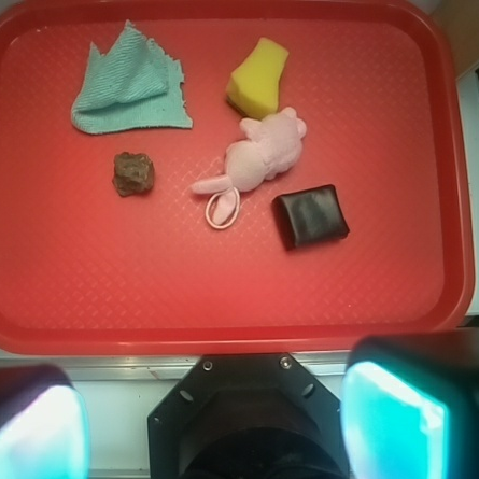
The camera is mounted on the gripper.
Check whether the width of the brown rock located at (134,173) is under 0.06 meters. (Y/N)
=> Y
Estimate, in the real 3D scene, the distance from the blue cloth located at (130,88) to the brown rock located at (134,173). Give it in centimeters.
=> Approximately 7.2 centimeters.
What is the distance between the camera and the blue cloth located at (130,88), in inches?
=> Around 10.9 inches.
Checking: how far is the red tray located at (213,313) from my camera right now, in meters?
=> I'd say 0.283 meters.
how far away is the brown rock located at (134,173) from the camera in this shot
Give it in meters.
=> Maybe 0.267 meters.
